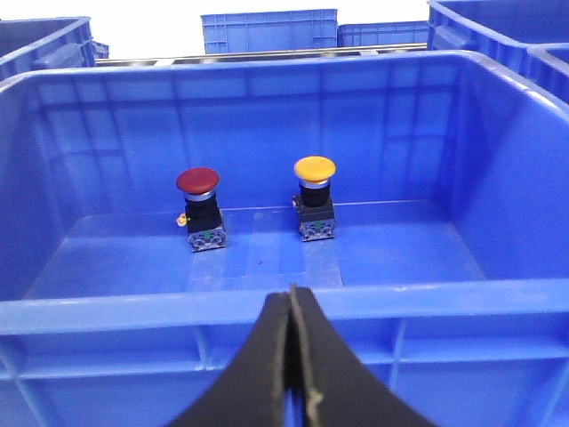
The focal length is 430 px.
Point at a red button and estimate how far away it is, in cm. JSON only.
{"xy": [196, 181], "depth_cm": 38.2}
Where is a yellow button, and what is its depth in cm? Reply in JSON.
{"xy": [315, 168], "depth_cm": 38.8}
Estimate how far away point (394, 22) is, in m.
1.279
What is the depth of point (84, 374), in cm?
16.1
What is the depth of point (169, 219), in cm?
46.1
